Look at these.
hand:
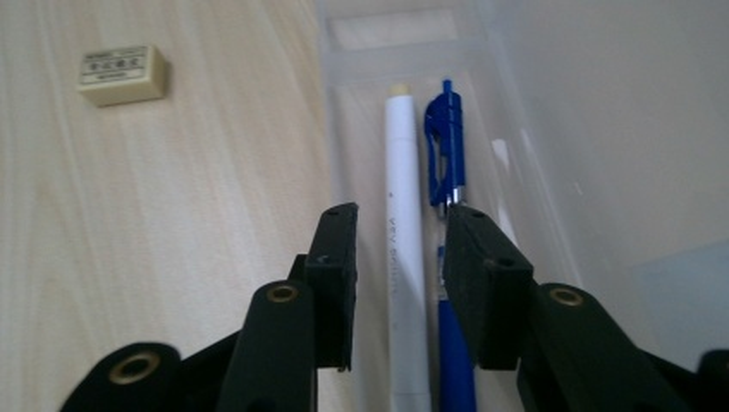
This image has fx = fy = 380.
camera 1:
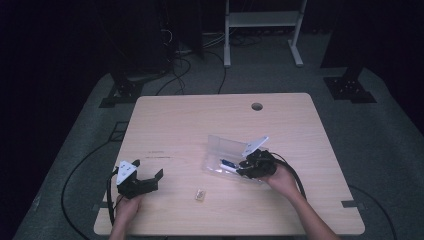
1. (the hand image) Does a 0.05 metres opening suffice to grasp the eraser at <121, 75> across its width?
yes
